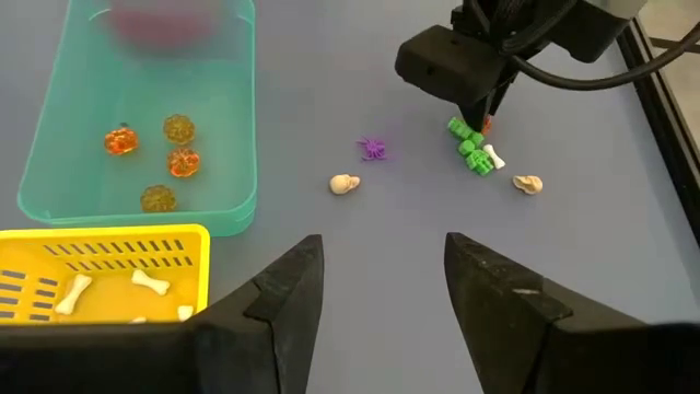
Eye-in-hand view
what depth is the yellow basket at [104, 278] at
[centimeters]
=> 23.8
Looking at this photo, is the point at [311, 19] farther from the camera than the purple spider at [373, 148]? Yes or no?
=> yes
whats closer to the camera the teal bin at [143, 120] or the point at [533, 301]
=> point at [533, 301]
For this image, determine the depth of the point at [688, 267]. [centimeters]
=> 31.1
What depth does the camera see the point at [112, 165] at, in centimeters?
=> 27.4
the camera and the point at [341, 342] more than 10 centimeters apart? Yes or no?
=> yes
